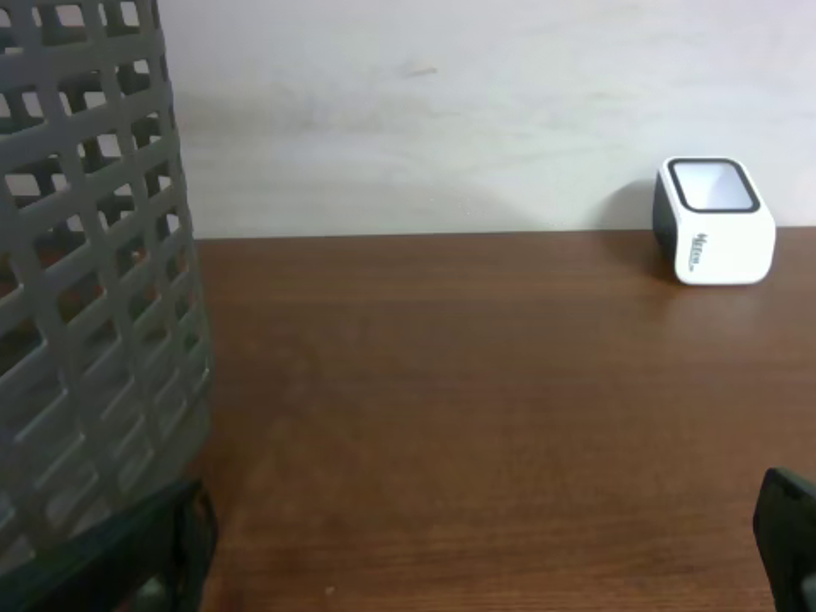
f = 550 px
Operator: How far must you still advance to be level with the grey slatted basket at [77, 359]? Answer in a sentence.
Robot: The approach-axis offset between the TCP and the grey slatted basket at [77, 359] is 0.117 meters.
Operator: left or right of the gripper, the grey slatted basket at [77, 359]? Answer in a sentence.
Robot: With the gripper as reference, the grey slatted basket at [77, 359] sits to the left.
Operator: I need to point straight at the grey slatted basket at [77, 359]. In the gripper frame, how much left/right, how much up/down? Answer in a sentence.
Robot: To center the grey slatted basket at [77, 359] on the tool axis, the gripper moves 0.165 meters left and 0.043 meters down.
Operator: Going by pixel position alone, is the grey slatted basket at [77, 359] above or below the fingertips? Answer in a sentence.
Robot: In the frame, the grey slatted basket at [77, 359] is above the fingertips.
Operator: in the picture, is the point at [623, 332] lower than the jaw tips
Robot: No.
